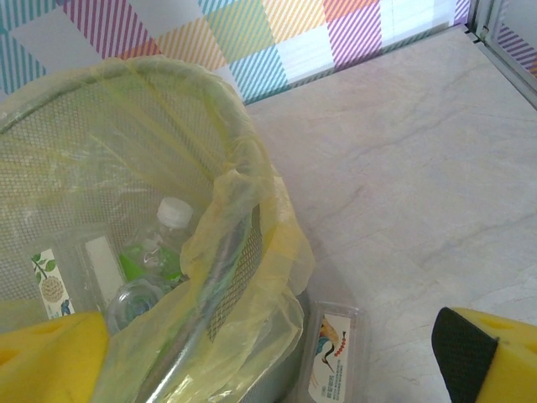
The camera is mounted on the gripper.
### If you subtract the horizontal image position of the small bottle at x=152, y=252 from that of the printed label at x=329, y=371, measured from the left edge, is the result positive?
yes

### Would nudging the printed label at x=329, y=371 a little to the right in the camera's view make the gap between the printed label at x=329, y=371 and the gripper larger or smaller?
larger

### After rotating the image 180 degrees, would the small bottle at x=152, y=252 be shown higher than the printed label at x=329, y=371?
no

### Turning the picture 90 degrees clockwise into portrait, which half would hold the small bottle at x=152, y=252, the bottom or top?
top

